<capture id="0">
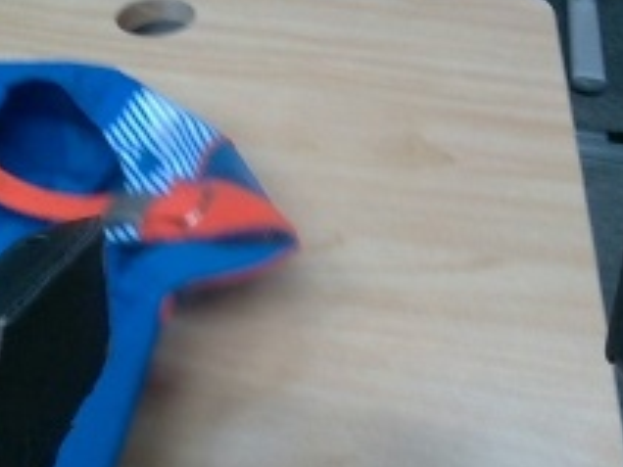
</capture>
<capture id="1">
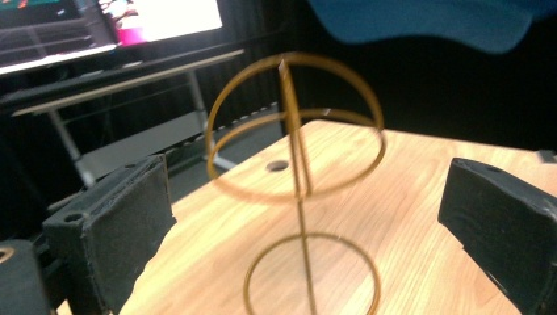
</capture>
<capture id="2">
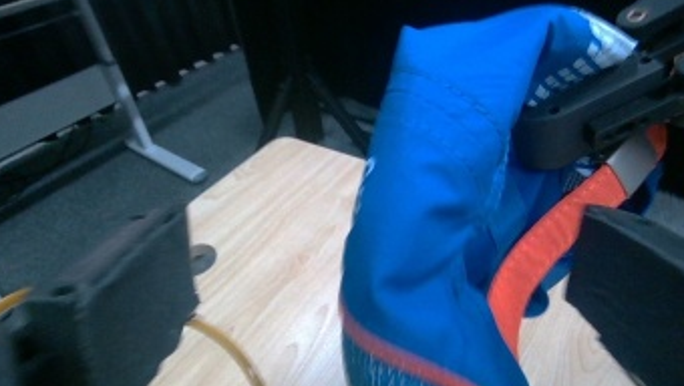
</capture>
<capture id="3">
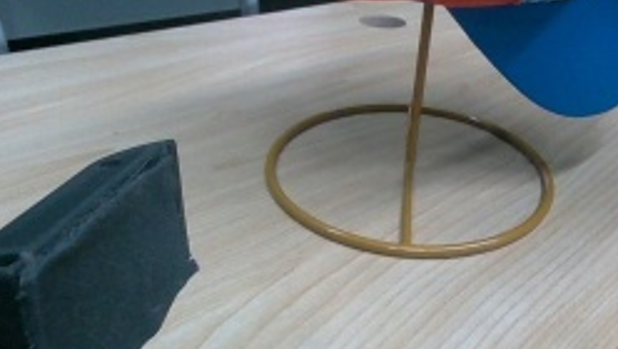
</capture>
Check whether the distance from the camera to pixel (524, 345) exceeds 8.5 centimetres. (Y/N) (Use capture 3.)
Y

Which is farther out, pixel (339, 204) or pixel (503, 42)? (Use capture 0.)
Pixel (503, 42) is further away.

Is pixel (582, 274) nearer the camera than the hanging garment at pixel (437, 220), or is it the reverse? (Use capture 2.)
Closer: the hanging garment at pixel (437, 220)

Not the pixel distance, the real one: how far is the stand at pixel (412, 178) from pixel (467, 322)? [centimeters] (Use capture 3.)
My estimate is 10.0 centimetres.

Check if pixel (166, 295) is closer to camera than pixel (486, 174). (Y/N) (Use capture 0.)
Y

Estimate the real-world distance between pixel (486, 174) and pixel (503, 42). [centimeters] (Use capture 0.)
Roughly 12.3 centimetres in a straight line.

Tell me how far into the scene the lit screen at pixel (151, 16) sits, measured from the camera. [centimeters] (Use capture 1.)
The lit screen at pixel (151, 16) sits about 150.0 centimetres away.

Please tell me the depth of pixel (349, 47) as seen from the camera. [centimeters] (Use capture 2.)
Maybe 162.7 centimetres.

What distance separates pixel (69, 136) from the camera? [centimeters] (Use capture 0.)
Maybe 28.9 centimetres.

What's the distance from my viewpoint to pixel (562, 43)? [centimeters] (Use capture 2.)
Roughly 9.6 centimetres.

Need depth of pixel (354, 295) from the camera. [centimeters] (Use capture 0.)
25.5 centimetres, roughly.

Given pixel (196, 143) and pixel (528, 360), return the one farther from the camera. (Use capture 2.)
Probably pixel (196, 143).

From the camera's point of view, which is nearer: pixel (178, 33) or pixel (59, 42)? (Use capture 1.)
Should be pixel (59, 42).

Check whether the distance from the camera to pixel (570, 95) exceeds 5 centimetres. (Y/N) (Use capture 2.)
Y

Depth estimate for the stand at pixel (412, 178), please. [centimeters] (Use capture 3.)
Somewhere near 28.7 centimetres.

